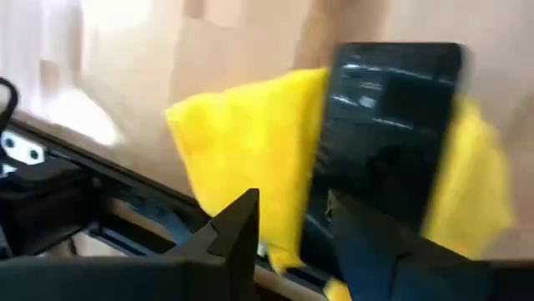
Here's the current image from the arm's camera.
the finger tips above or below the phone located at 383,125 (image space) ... below
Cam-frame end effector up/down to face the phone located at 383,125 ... up
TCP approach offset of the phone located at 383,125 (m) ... 0.031
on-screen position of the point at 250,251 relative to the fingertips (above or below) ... below
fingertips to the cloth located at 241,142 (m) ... 0.087
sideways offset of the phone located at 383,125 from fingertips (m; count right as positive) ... +0.045
